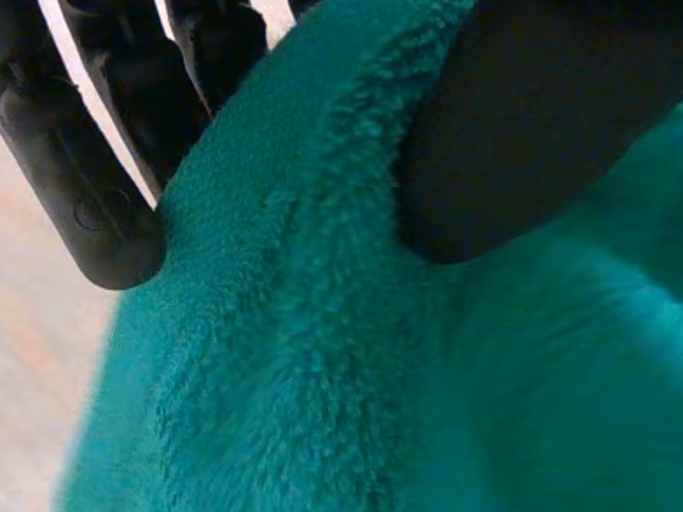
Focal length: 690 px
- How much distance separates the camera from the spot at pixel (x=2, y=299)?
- About 23.9in from the camera.
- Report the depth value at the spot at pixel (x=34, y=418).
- I'd say 22.6in.
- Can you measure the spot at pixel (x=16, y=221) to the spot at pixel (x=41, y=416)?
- Around 7.4in, point to point.
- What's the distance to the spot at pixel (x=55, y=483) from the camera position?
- Depth: 21.9in.
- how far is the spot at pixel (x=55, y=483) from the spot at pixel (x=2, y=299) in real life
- I'd say 6.8in.
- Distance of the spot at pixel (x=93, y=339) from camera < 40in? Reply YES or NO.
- YES.
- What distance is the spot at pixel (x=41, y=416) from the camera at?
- Close to 22.6in.
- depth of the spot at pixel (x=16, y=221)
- About 24.8in.
